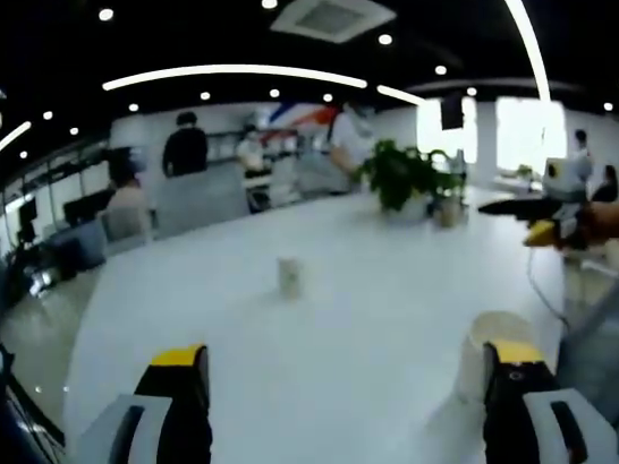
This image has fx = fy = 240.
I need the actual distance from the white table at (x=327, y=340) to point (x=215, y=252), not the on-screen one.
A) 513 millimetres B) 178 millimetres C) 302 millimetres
A)
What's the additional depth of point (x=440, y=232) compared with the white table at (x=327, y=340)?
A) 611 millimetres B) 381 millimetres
B)
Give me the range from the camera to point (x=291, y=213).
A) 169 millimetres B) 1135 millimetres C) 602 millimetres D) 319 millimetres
B)
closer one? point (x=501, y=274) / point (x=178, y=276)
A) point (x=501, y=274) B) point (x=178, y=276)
A)
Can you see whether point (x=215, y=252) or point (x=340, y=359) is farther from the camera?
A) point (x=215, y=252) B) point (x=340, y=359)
A)
